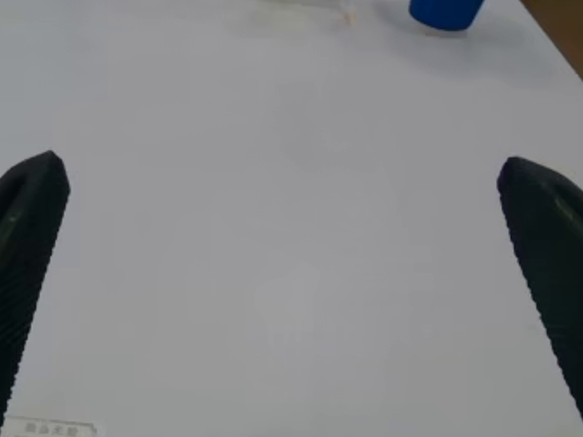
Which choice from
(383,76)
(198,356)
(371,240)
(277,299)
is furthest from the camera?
(383,76)

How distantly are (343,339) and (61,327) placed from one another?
12.8cm

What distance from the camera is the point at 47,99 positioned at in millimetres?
357

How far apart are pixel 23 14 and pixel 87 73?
0.103 meters

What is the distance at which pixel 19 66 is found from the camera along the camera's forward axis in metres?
0.377

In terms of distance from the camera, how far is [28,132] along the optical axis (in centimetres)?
33.0

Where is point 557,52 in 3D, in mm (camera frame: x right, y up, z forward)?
(238, 150, 520)

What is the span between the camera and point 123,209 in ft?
0.981

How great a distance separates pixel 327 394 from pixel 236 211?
0.376 ft

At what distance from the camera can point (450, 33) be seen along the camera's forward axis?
1.702 feet

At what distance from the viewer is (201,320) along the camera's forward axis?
25.7 cm

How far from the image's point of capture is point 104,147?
33.1 centimetres

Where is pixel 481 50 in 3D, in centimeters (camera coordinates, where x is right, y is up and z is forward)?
(16.6, 14.8, 50.3)

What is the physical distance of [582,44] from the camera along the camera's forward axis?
232.2cm

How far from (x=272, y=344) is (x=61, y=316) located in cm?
9.6

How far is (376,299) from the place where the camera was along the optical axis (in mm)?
285

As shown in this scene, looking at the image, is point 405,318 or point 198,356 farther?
point 405,318

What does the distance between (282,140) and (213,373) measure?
0.571ft

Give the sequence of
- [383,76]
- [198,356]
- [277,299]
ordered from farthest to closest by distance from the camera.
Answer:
[383,76] → [277,299] → [198,356]

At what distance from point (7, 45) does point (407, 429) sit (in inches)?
14.59

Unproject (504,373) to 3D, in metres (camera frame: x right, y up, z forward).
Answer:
(0.096, -0.071, 0.267)

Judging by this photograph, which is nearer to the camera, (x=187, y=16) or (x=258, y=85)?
(x=258, y=85)

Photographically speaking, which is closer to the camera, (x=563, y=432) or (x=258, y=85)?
(x=563, y=432)
